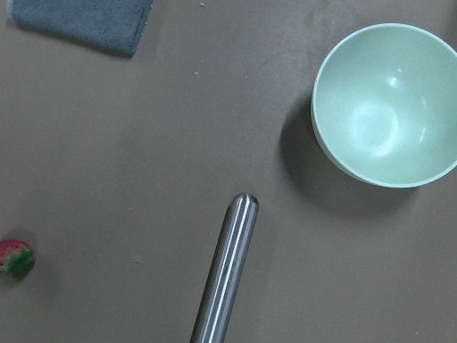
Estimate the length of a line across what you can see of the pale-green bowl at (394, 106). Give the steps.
Real size ≈ 13.3 cm
Edge pixels: (395, 24), (395, 187)
Size in the image = 187 - 24 = 163 px
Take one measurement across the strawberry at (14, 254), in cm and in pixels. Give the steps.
Real size ≈ 2.9 cm
Edge pixels: (7, 274), (20, 240)
Size in the image = sqrt((20 - 7)^2 + (274 - 240)^2) = 36 px
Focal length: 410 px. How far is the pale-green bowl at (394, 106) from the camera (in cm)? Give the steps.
Distance = focal length * real size / size in the image = 410 * 13.3 / 163 = 33.5 cm
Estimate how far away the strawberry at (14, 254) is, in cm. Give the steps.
Distance = focal length * real size / size in the image = 410 * 2.9 / 36 = 33.0 cm
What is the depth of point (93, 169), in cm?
37.2
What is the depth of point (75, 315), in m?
0.359
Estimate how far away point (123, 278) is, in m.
0.363
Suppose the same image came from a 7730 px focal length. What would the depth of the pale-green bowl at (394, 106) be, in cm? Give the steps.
Distance = focal length * real size / size in the image = 7730 * 13.3 / 163 = 630.7 cm
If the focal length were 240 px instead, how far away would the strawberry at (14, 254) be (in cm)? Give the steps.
Distance = focal length * real size / size in the image = 240 * 2.9 / 36 = 19.3 cm
